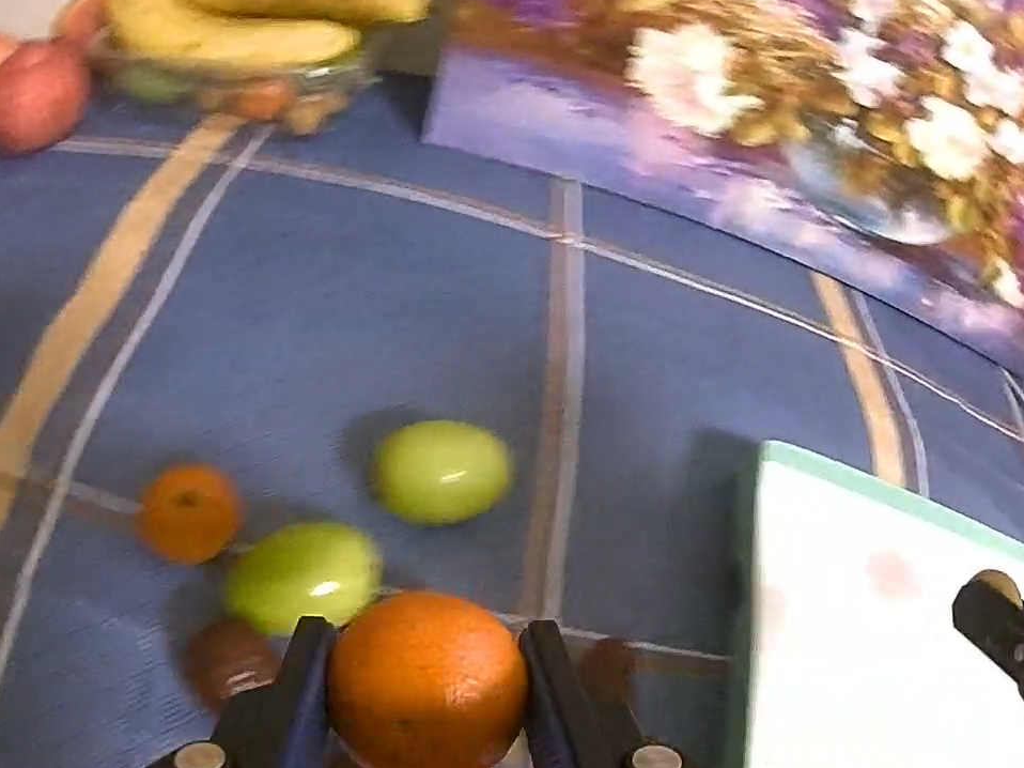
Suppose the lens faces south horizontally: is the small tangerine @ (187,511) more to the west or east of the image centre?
east

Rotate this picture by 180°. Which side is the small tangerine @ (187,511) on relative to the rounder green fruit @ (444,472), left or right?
right

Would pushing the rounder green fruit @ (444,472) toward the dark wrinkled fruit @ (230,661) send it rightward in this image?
no

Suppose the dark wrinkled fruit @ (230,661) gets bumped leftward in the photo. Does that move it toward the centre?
no

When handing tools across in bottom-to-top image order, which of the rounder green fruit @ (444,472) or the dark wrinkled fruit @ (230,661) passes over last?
the rounder green fruit

